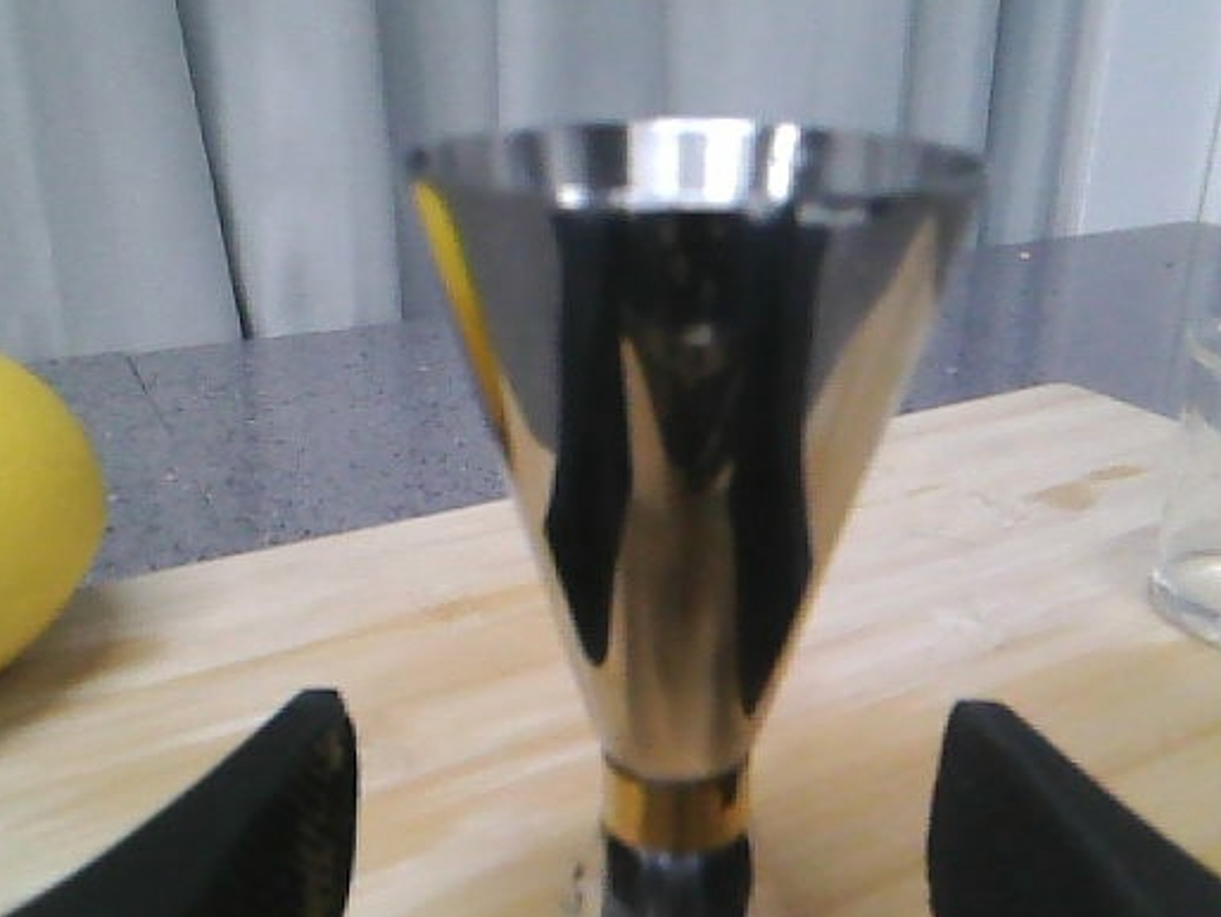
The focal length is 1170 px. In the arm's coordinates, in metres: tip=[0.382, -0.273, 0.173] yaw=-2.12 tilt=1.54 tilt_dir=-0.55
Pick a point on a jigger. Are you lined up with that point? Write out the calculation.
Jigger: at (692, 300)
Going straight down, the gripper lands at: (642, 896)
Error right in the picture ≈ 0.000 m
Error up in the picture ≈ -0.022 m (measured in the arm's xy plane; from this camera angle, the point appears above the landing spot)
Picture right, in the arm's axes = (cos(yaw), sin(yaw)) = (cos(-2.12), sin(-2.12)) = (-0.522, -0.853)
Picture up, in the arm's axes = (-sin(yaw), cos(yaw)) = (0.853, -0.522)
Move = error right × picture right + error up × picture up = 0.000 × (-0.522, -0.853) + (-0.022) × (0.853, -0.522) = (-0.019, 0.011) m
Goal = tip + move = (0.382, -0.273) + (-0.019, 0.011) = (0.363, -0.262) m
Distance to move = √((-0.019)² + 0.011²) = 0.022 m
Lined up (within 0.02 m)? 0.022 ≥ 0.02, so no
